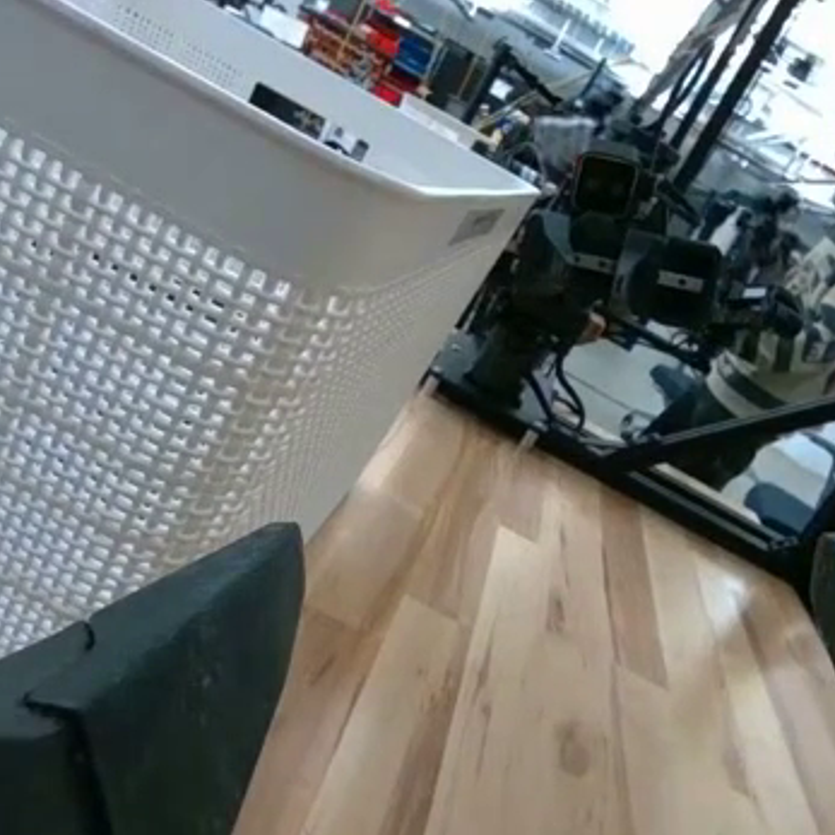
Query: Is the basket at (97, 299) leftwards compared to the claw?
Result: Yep.
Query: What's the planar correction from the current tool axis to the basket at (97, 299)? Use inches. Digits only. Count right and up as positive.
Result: (-3.5, 1.1)
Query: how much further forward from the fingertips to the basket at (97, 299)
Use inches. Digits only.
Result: 2.2
